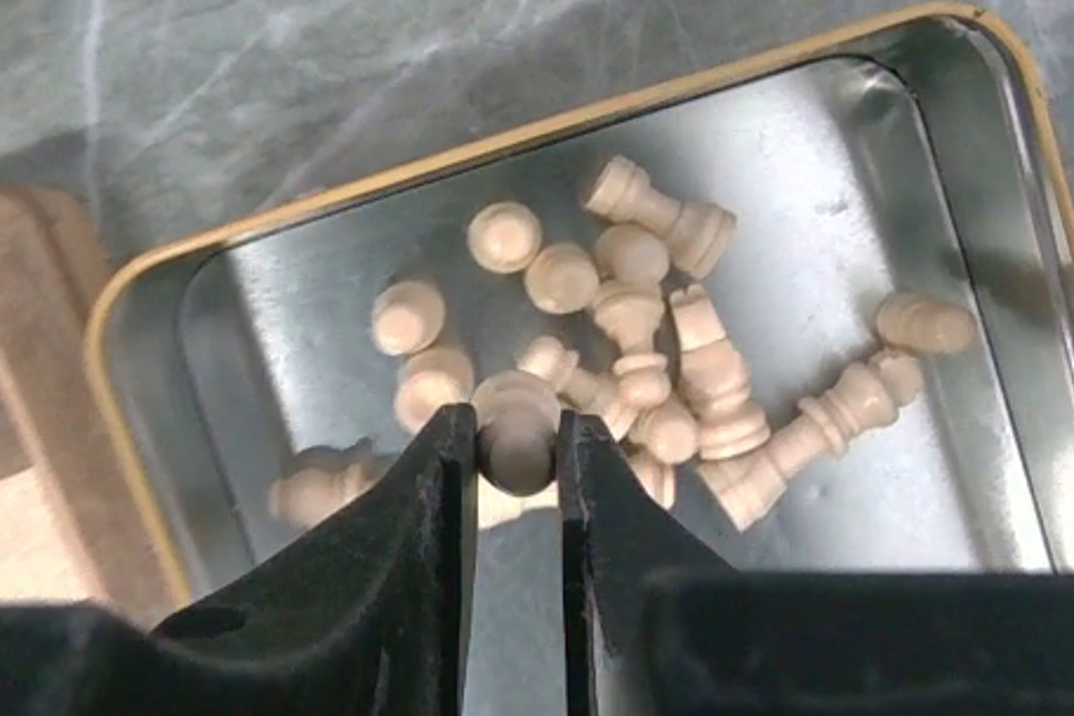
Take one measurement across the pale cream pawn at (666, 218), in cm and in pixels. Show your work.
Real size ≈ 3.2 cm
Edges: (597, 179), (723, 251)
Size in the image = √((723 − 597)² + (251 − 179)²) = 145 px
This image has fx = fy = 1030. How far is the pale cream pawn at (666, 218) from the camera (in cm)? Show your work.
Depth = focal length × real size ÷ size in the image = 1030 × 3.2 ÷ 145 = 22.7 cm
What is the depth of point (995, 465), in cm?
24.9
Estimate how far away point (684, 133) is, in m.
0.239
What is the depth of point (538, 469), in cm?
15.1
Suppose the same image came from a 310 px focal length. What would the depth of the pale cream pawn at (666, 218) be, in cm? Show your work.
Depth = focal length × real size ÷ size in the image = 310 × 3.2 ÷ 145 = 6.8 cm
